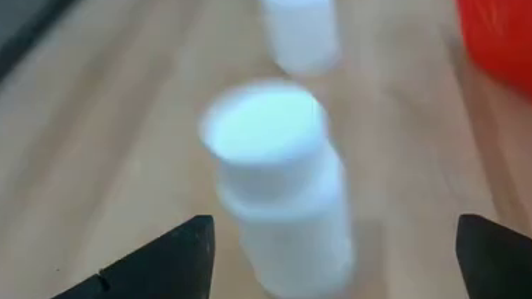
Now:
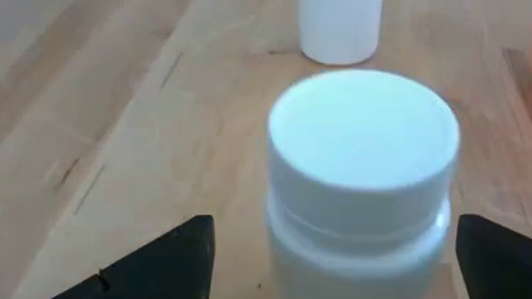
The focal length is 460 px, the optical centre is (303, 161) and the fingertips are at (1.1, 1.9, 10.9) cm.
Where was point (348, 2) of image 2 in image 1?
[304, 24]
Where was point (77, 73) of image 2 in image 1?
[104, 109]
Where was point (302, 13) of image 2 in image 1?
[271, 36]
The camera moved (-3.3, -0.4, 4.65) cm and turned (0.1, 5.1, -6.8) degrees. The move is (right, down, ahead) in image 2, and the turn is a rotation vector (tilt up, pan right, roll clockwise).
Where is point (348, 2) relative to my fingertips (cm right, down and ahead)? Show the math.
Same point in image 1: (304, 24)
Lens distortion: small
Corrected for the turn = (304, 24) rotated by (-0.1, -5.1, 6.8) degrees = (279, 23)
Shift in x = 279 − 348 = -69 px
Pixels from centre = 279 − 303 = -24 px
Depth = (focal length × move right − pixels from centre × move ahead) ÷ shift = (460 × (-3.3) − (-24) × 4.65) ÷ (-69) = (-1518 − (-111.6)) ÷ (-69) = -1406.4 ÷ (-69) = 20.4 cm
Right of the camera = (x − centre x) × depth ÷ focal length = (348 − 303) × 20.4 ÷ 460 = 2.0 cm
Down from the camera = (y − centre y) × depth ÷ focal length = (2 − 161) × 20.4 ÷ 460 = -7.1 cm
Offset = (right, down, depth) − fingertips = (2.0, -7.1, 20.4) − (1.1, 1.9, 10.9) = (0.9, -9.0, 9.5) cm
Between the fingers? no
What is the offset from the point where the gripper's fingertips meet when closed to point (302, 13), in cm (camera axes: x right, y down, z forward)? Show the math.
Same point in image 1: (271, 36)
Lens distortion: small
Corrected for the turn = (271, 36) rotated by (-0.1, -5.1, 6.8) degrees = (245, 30)
Shift in x = 245 − 302 = -57 px
Pixels from centre = 245 − 303 = -58 px
Depth = (focal length × move right − pixels from centre × move ahead) ÷ shift = (460 × (-3.3) − (-58) × 4.65) ÷ (-57) = (-1518 − (-269.7)) ÷ (-57) = -1248.3 ÷ (-57) = 21.9 cm
Right of the camera = (x − centre x) × depth ÷ focal length = (302 − 303) × 21.9 ÷ 460 = 0.0 cm
Down from the camera = (y − centre y) × depth ÷ focal length = (13 − 161) × 21.9 ÷ 460 = -7.0 cm
Offset = (right, down, depth) − fingertips = (0.0, -7.0, 21.9) − (1.1, 1.9, 10.9) = (-1.1, -8.9, 11.0) cm
Between the fingers? no
